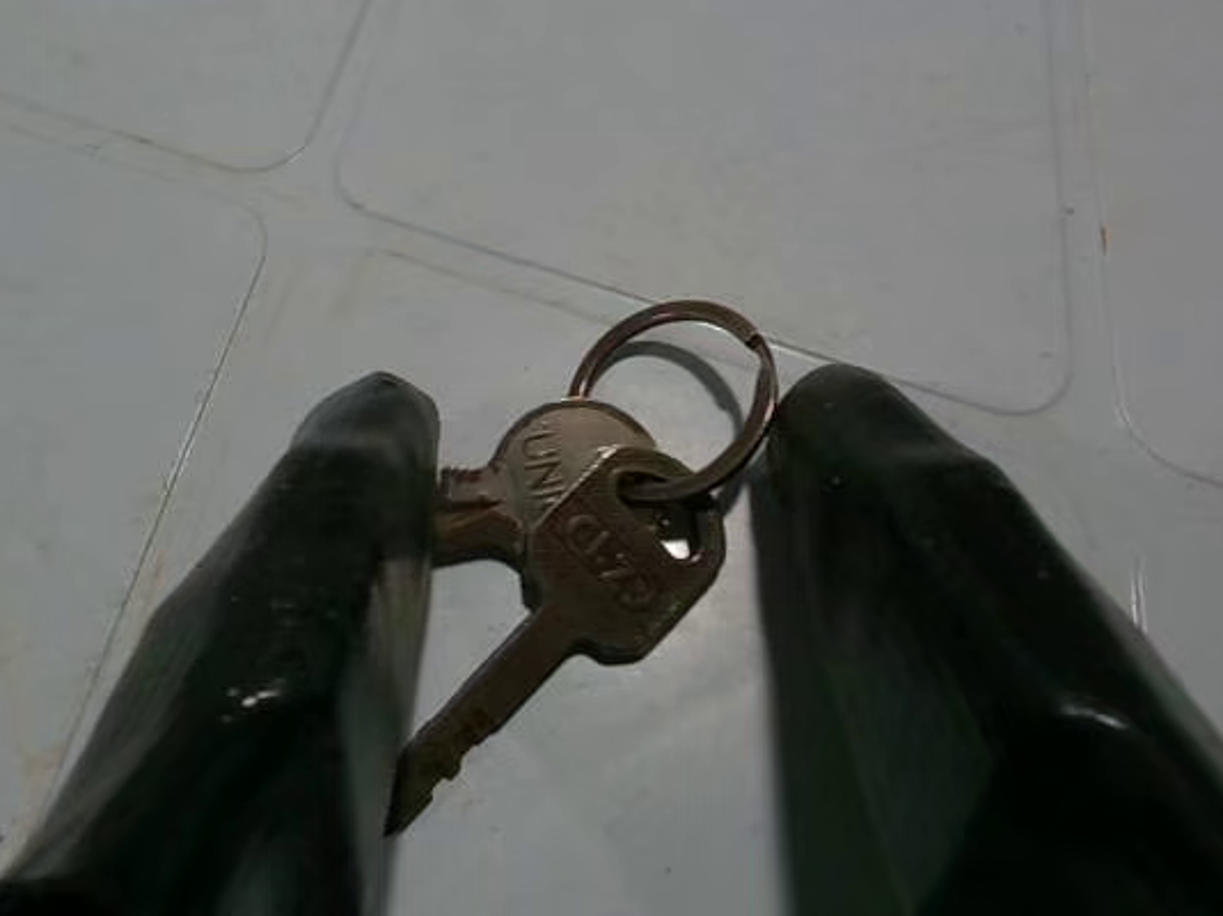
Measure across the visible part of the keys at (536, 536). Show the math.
Physical size ≈ 2.8 cm
Edge pixels: (478, 467), (641, 660)
Size in the image = sqrt((641 - 478)^2 + (660 - 467)^2) = 253 px
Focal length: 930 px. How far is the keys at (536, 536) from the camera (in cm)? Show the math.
Distance from the camera = focal length * physical size / size in the image = 930 * 2.8 / 253 = 10.3 cm
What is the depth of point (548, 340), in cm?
12.0
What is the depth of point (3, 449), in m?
0.113
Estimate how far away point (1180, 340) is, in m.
0.120
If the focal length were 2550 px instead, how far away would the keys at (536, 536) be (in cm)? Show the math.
Distance from the camera = focal length * physical size / size in the image = 2550 * 2.8 / 253 = 28.2 cm
